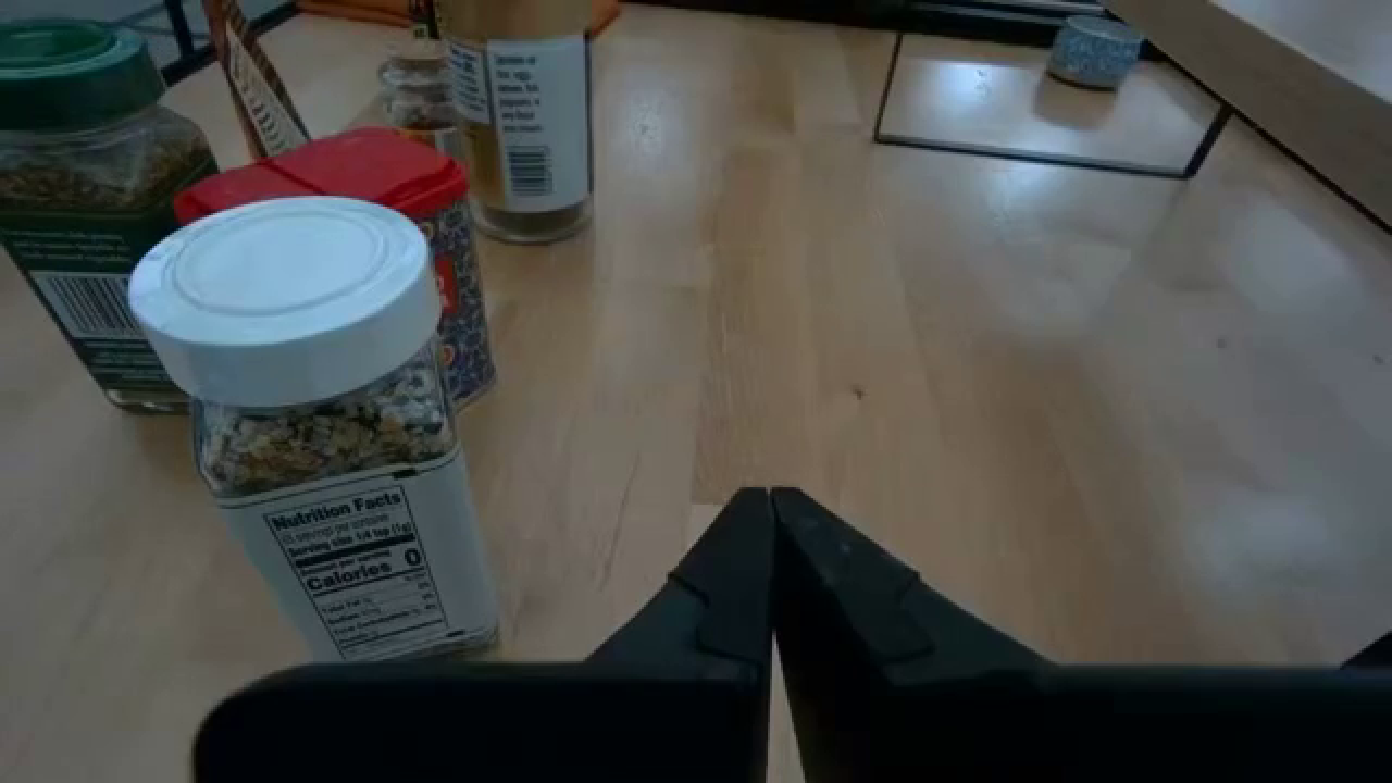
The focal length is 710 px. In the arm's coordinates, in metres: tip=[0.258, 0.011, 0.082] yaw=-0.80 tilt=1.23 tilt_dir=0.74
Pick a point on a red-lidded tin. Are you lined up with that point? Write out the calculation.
Red-lidded tin: at (375, 166)
Spot straight below the gripper: (709, 757)
Error right in the picture ≈ -0.101 m
Error up in the picture ≈ 0.116 m
Picture right, in the arm's axes = (cos(yaw), sin(yaw)) = (cos(-0.80), sin(-0.80)) = (0.697, -0.717)
Picture up, in the arm's axes = (-sin(yaw), cos(yaw)) = (0.717, 0.697)
Move = error right · picture right + error up · picture up = -0.101 · (0.697, -0.717) + 0.116 · (0.717, 0.697) = (0.013, 0.153) m
Goal = tip + move = (0.258, 0.011) + (0.013, 0.153) = (0.271, 0.164) m
Distance to move = √(0.013² + 0.153²) = 0.154 m
Lined up (within 0.02 m)? 0.154 ≥ 0.02, so no
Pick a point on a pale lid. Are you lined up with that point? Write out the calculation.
Pale lid: at (283, 292)
Spot straight below the gripper: (709, 757)
Error right in the picture ≈ -0.077 m
Error up in the picture ≈ 0.022 m
Picture right, in the arm's axes = (cos(yaw), sin(yaw)) = (cos(-0.80), sin(-0.80)) = (0.697, -0.717)
Picture up, in the arm's axes = (-sin(yaw), cos(yaw)) = (0.717, 0.697)
Move = error right · picture right + error up · picture up = -0.077 · (0.697, -0.717) + 0.022 · (0.717, 0.697) = (-0.038, 0.071) m
Goal = tip + move = (0.258, 0.011) + (-0.038, 0.071) = (0.220, 0.082) m
Distance to move = √((-0.038)² + 0.071²) = 0.081 m
Lined up (within 0.02 m)? 0.081 ≥ 0.02, so no
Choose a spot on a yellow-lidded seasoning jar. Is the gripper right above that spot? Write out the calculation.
Yellow-lidded seasoning jar: at (518, 40)
Spot straight below the gripper: (709, 757)
Error right in the picture ≈ -0.080 m
Error up in the picture ≈ 0.210 m
Picture right, in the arm's axes = (cos(yaw), sin(yaw)) = (cos(-0.80), sin(-0.80)) = (0.697, -0.717)
Picture up, in the arm's axes = (-sin(yaw), cos(yaw)) = (0.717, 0.697)
Move = error right · picture right + error up · picture up = -0.080 · (0.697, -0.717) + 0.210 · (0.717, 0.697) = (0.095, 0.204) m
Goal = tip + move = (0.258, 0.011) + (0.095, 0.204) = (0.353, 0.215) m
Distance to move = √(0.095² + 0.204²) = 0.225 m
Lined up (within 0.02 m)? 0.225 ≥ 0.02, so no
